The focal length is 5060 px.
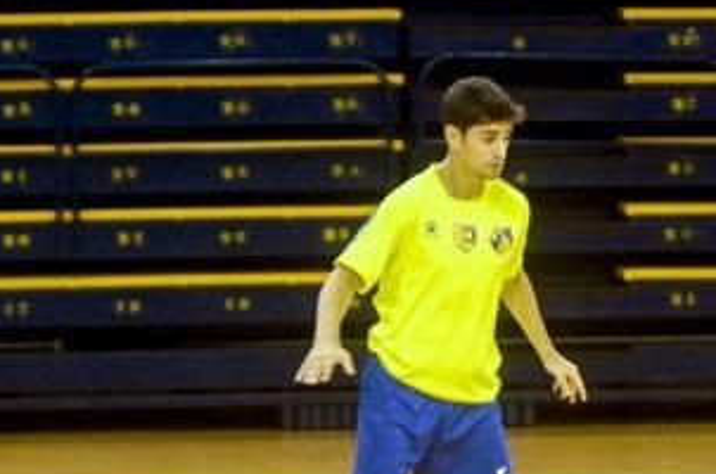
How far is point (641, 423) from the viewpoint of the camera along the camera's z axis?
27560 mm

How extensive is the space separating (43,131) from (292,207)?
1.60 metres

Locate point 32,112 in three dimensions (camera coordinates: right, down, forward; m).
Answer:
(-1.81, -0.69, 28.12)

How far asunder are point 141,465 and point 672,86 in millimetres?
5829

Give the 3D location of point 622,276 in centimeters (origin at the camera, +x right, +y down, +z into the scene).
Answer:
(145, 21, 2782)

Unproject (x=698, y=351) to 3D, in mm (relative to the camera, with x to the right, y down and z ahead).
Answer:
(1838, 621, 27321)

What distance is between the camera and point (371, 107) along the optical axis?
92.9 ft

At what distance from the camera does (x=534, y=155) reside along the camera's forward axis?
2840cm

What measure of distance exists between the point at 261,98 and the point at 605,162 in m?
1.96

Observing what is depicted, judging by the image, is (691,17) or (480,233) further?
(691,17)

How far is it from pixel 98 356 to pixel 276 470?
11.5ft

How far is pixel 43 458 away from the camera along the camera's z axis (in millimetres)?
24651

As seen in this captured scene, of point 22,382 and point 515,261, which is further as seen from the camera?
point 22,382

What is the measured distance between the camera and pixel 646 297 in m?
27.7

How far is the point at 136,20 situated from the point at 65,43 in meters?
0.45

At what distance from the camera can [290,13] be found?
29006mm

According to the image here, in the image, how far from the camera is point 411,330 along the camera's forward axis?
13763 millimetres

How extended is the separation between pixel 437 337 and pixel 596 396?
13.5 meters

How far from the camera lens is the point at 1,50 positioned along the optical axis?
93.9 feet

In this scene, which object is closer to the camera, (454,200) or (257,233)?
(454,200)

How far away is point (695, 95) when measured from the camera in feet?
94.0
